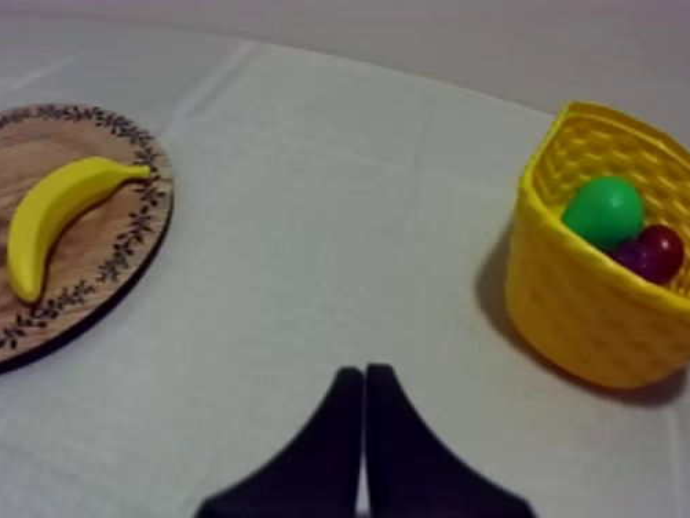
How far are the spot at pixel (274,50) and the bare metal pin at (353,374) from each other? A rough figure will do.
not visible

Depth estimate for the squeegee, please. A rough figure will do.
not in the image

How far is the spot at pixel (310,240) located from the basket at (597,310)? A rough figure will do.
0.20 meters

